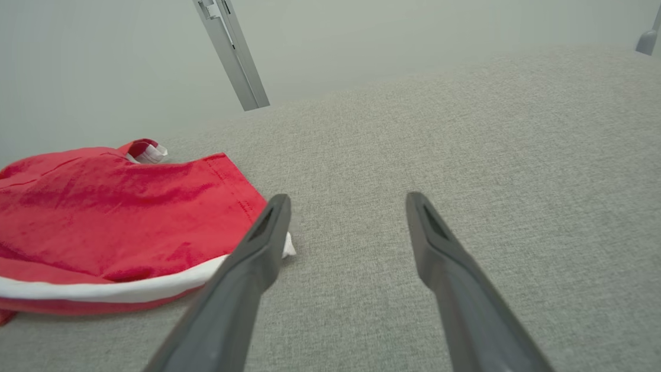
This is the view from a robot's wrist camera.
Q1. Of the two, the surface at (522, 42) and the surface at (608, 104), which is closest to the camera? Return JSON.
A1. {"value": "surface at (608, 104)"}

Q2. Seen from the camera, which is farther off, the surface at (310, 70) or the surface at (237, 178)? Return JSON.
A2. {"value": "surface at (310, 70)"}

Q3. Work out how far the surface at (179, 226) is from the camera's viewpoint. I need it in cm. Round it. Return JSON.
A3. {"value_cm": 23}

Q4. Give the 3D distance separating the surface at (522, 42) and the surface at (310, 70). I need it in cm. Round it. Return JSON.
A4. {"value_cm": 49}

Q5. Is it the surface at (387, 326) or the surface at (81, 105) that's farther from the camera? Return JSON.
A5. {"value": "surface at (81, 105)"}

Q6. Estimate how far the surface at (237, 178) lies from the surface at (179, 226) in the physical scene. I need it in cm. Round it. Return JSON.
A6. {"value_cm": 6}

